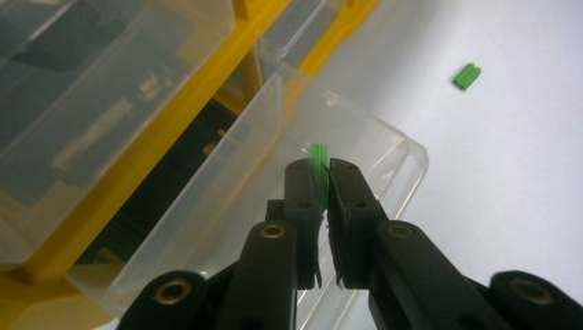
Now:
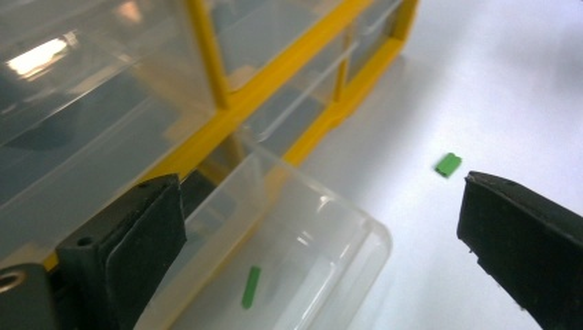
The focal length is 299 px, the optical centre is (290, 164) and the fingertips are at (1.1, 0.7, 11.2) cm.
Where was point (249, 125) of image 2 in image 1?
[268, 38]
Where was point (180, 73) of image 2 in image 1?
out of view
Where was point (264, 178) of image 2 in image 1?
[284, 96]
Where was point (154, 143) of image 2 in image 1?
[173, 64]
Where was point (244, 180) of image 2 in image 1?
[266, 102]
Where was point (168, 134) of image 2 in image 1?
[184, 50]
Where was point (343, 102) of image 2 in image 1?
[357, 7]
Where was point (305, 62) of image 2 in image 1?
out of view
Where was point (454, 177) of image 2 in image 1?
[470, 90]
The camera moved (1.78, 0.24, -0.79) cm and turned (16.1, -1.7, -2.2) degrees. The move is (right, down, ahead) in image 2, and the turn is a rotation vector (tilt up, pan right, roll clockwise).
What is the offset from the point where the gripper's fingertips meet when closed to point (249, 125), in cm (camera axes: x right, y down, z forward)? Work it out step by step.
Match in image 1: (268, 38)
Lens distortion: small
With the camera's turn undone = (268, 38) rotated by (-16.1, 1.7, 2.2) degrees = (281, 128)
Disparity in x = 281 − 249 = 32 px
Pixels from centre = 281 − 290 = -9 px
Depth = (focal length × move right − pixels from centre × move ahead) / disparity = (299 × 1.78 − (-9) × (-0.79)) / 32 = (532.22 − 7.11) / 32 = 525.11 / 32 = 16.4 cm
Right of the camera = (x − centre x) × depth / focal length = (249 − 290) × 16.4 / 299 = -2.2 cm
Down from the camera = (y − centre y) × depth / focal length = (125 − 164) × 16.4 / 299 = -2.1 cm
Offset = (right, down, depth) − fingertips = (-2.2, -2.1, 16.4) − (1.1, 0.7, 11.2) = (-3.3, -2.8, 5.2) cm
Would the fingertips close on that exact spot? no
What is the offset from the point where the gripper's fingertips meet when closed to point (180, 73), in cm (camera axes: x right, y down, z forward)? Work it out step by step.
Match in image 1: out of view, so can't triangulate
Depth by eye ≈ 11.8 cm
Right of the camera = (x − centre x) × depth / focal length = (180 − 290) × 11.8 / 299 = -4.3 cm
Down from the camera = (y − centre y) × depth / focal length = (73 − 164) × 11.8 / 299 = -3.6 cm
Offset = (right, down, depth) − fingertips = (-4.3, -3.6, 11.8) − (1.1, 0.7, 11.2) = (-5.4, -4.3, 0.6) cm
Would the fingertips close on that exact spot? no
